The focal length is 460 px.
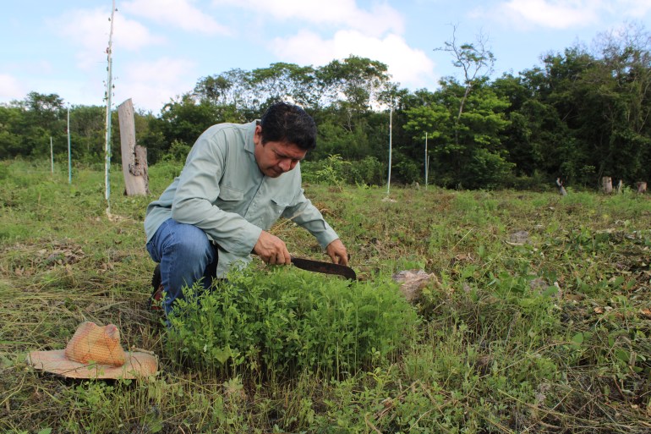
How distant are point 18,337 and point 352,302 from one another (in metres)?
1.82

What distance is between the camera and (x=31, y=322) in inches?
105

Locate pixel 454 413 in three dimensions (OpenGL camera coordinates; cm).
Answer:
(53, -81, -191)

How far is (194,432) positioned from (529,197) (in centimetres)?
1224

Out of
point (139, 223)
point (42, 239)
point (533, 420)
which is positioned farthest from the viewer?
point (139, 223)

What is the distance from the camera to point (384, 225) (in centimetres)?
596

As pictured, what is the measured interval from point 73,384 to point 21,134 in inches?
1596

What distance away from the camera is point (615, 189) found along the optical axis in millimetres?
21875

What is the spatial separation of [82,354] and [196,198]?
898 mm

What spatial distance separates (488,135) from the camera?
26359mm

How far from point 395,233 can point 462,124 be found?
74.1 feet

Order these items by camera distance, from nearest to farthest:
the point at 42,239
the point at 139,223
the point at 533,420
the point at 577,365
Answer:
the point at 533,420 < the point at 577,365 < the point at 42,239 < the point at 139,223

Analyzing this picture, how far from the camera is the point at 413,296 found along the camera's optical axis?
2988 millimetres

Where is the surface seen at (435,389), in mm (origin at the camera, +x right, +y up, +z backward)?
(448, -701, -1881)

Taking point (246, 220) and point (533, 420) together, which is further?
point (246, 220)

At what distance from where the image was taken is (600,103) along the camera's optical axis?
2466cm

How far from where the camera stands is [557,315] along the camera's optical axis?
8.70ft

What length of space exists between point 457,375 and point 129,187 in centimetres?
893

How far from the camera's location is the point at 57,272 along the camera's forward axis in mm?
3471

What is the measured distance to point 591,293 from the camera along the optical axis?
312cm

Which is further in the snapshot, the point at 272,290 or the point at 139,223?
the point at 139,223

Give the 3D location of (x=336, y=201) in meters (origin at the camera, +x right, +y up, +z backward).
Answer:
(0.21, 0.28, -8.56)

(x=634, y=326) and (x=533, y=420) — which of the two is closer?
(x=533, y=420)
